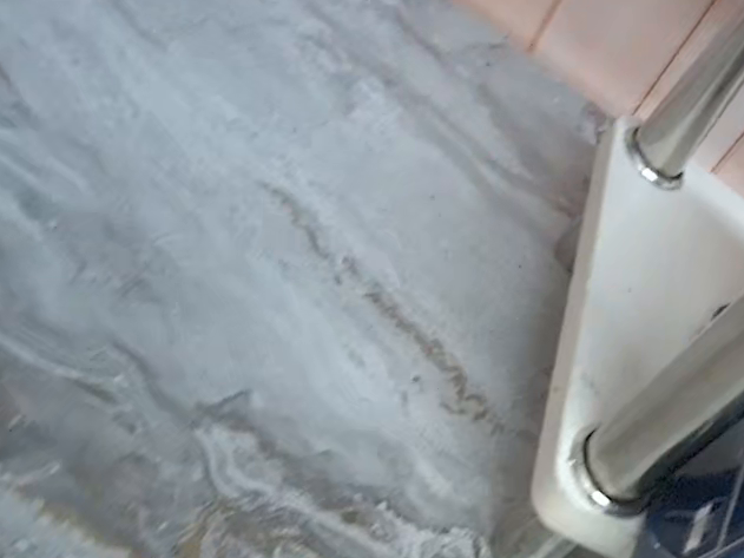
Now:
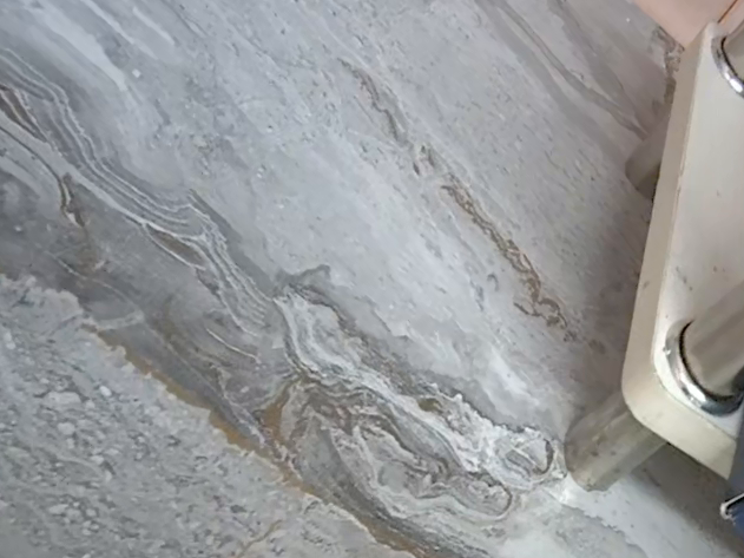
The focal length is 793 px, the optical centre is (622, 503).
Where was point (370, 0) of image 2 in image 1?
[290, 116]
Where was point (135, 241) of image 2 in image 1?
[51, 391]
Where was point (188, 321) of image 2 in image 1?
[104, 465]
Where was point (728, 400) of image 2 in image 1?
[631, 503]
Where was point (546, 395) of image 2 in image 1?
[472, 492]
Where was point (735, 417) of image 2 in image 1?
[637, 517]
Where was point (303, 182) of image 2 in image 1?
[222, 309]
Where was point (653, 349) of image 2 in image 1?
[558, 460]
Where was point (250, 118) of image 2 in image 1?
[167, 252]
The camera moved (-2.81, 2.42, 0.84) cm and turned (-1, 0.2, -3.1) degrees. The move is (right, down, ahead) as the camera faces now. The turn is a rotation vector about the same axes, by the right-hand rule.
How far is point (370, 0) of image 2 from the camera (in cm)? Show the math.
Match in image 1: (290, 116)
Lens distortion: small, but non-square pixels can throw off triangulation
Depth ~ 30.1 cm
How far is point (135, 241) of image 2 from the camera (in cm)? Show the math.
Match in image 1: (51, 391)
Lens distortion: small, but non-square pixels can throw off triangulation
Depth ~ 21.3 cm
